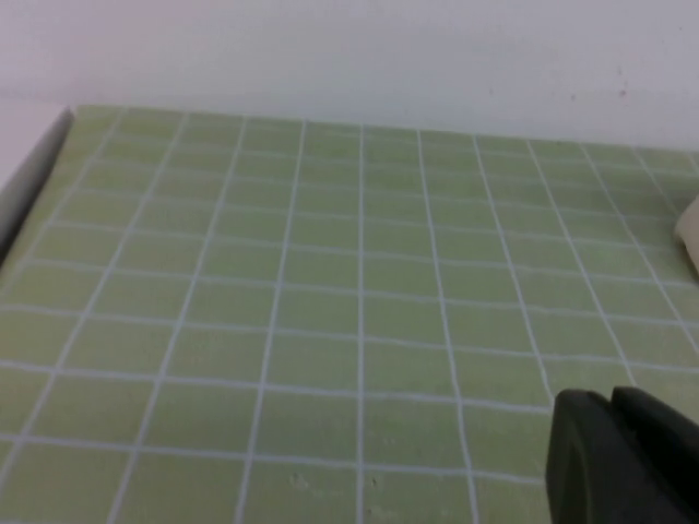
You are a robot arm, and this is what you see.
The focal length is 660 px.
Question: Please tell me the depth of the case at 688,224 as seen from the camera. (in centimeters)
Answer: 45.2 centimeters

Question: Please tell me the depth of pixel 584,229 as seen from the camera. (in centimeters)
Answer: 47.9 centimeters

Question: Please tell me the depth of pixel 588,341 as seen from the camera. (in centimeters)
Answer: 38.1 centimeters

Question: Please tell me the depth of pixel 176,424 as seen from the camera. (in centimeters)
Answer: 30.2 centimeters

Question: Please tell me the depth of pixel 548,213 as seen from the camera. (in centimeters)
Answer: 49.2 centimeters

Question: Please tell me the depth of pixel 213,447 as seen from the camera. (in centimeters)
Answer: 29.5 centimeters

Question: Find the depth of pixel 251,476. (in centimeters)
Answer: 28.5 centimeters

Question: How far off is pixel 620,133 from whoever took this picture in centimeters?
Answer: 60.9 centimeters

